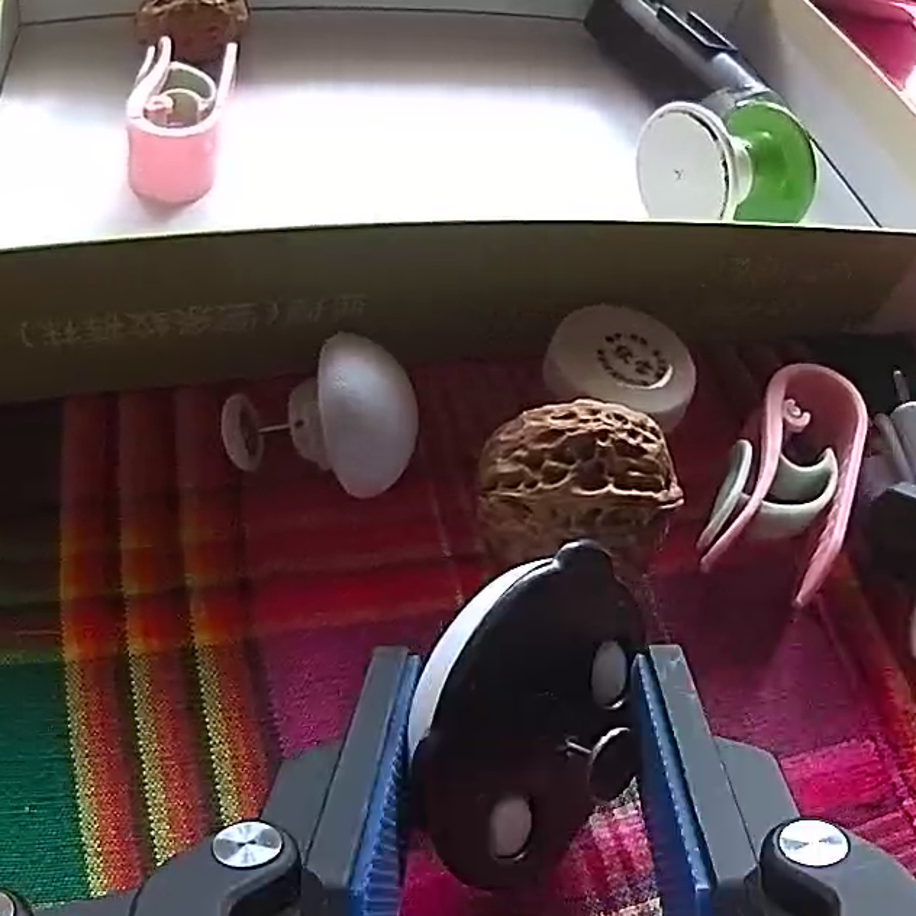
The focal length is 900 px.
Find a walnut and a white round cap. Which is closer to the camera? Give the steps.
Walnut: at (579, 477), depth ≈ 12.9 cm
White round cap: at (619, 364), depth ≈ 15.3 cm
Comparison: 12.9 < 15.3
Closer to the camera: walnut
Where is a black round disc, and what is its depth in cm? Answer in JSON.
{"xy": [525, 745], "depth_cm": 10.5}
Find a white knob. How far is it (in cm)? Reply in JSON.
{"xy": [365, 412], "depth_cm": 13.0}
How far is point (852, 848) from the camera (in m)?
0.08
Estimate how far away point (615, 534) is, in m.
0.13
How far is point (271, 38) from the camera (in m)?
0.22
